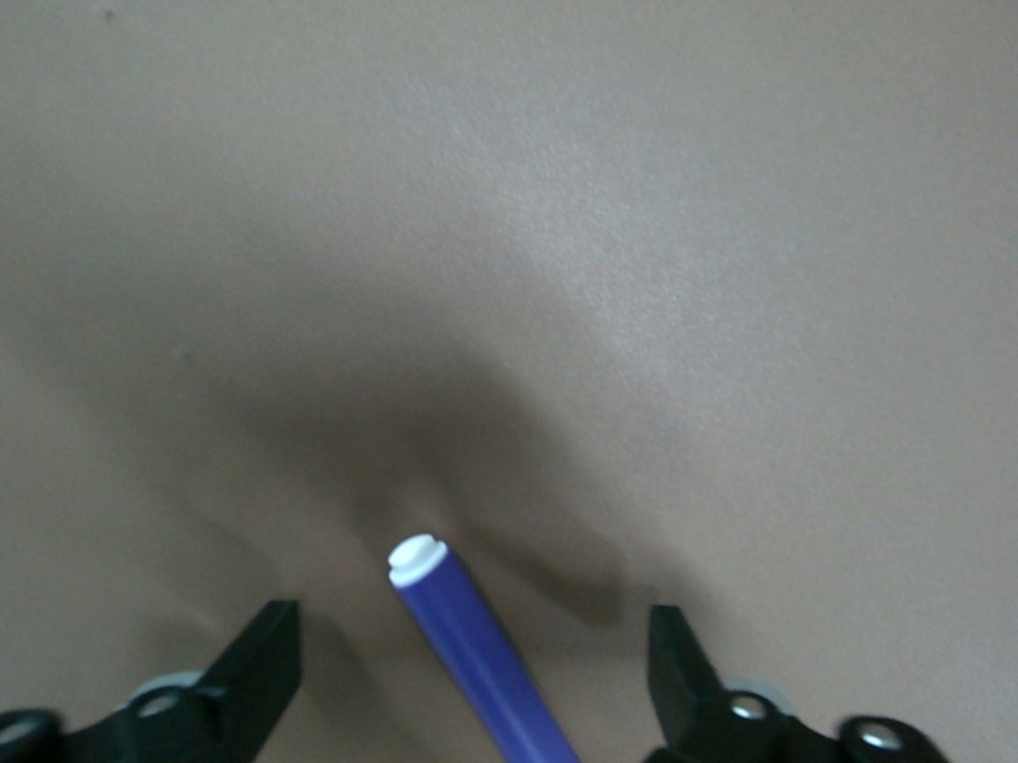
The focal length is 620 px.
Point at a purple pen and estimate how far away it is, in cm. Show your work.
Pixel: (485, 662)
Edge pixels: (453, 676), (507, 641)
Apparent size = √((507 − 453)² + (676 − 641)²) = 64 px
Actual size ≈ 1.5 cm
Distance from the camera = focal length × actual size / apparent size = 620 × 1.5 / 64 = 14.5 cm
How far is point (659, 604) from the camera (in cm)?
14.8
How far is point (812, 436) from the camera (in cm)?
14.6
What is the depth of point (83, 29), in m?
0.127
